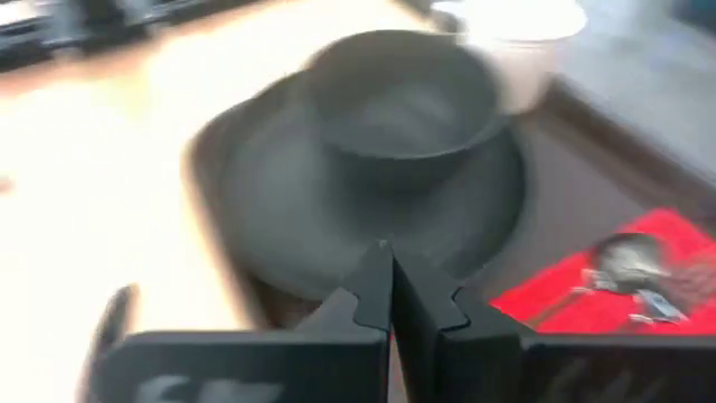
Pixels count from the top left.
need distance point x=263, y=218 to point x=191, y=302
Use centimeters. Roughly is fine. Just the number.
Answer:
8
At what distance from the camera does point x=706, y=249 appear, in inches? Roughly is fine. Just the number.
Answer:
10
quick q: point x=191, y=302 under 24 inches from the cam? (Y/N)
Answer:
Y.
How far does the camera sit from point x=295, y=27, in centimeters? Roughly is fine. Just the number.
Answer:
47
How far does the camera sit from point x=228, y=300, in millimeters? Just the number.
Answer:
253
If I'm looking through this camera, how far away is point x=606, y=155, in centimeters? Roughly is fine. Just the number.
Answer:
32
